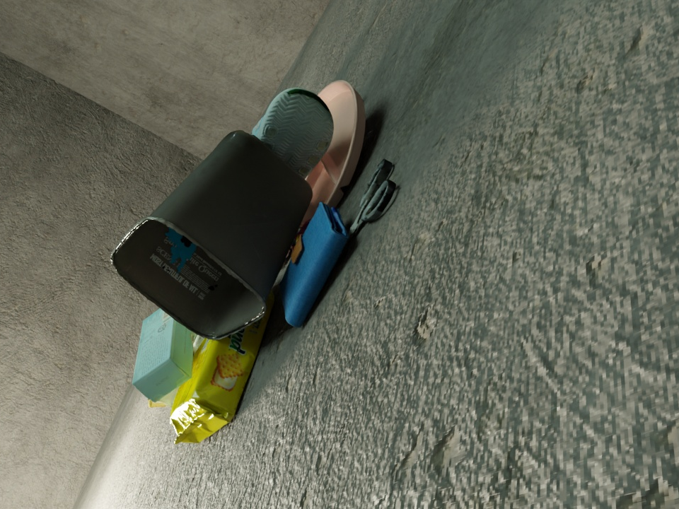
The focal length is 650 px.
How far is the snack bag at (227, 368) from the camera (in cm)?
98.5
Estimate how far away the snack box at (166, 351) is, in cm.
100.3
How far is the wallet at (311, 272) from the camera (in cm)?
80.0
